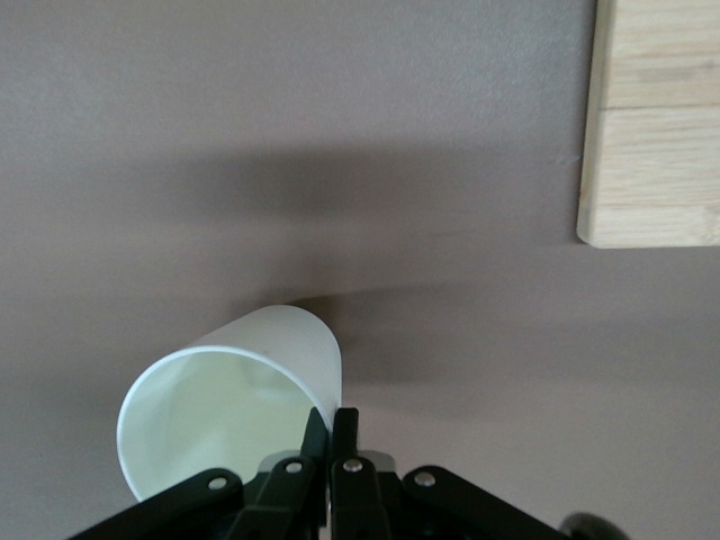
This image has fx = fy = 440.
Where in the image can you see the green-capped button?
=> not found
Which sits further from the lens, the spot at (556, 125) or the spot at (519, 395)?
=> the spot at (519, 395)
If I drew a straight line from the spot at (135, 224) to the cup at (230, 395), how long would it be? (in cm) Roughly is fine. Say it as you would aloud.
=> ten centimetres
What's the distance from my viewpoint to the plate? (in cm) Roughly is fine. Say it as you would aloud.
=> no plate in view
Estimate the true distance between the spot at (242, 303) and the spot at (633, 268). (in cm) Roughly is fine. Say it as you would aloud.
=> nineteen centimetres
